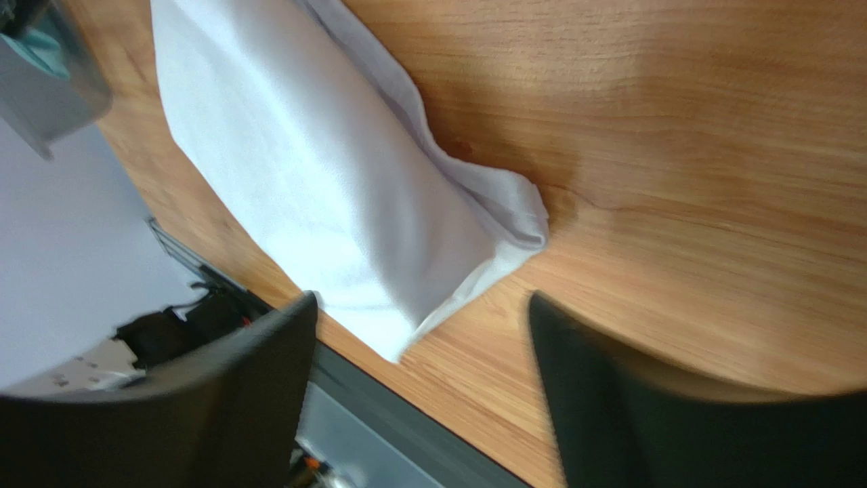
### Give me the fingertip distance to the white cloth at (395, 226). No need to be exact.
approx. 41 mm

